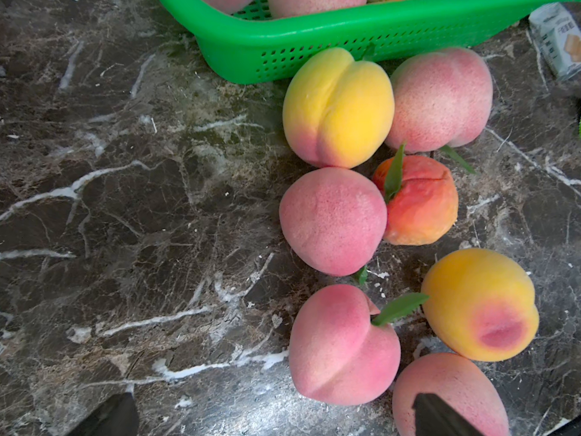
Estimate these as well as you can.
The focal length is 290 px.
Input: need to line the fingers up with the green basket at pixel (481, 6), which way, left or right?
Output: right
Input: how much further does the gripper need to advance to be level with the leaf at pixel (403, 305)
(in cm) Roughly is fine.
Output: 9
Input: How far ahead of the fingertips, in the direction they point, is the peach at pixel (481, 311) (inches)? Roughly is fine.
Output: 4
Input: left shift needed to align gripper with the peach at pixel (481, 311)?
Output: nope
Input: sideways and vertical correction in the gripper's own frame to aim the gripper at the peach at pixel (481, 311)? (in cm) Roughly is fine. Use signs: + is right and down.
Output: 15, 4
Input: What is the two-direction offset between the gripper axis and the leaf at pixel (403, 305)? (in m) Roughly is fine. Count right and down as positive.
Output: 0.09, 0.03
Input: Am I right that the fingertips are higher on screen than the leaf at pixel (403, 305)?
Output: nope
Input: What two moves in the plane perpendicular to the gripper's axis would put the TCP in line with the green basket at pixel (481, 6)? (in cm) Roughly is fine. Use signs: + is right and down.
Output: 14, -13
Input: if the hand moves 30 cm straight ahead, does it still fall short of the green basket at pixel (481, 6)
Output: nope
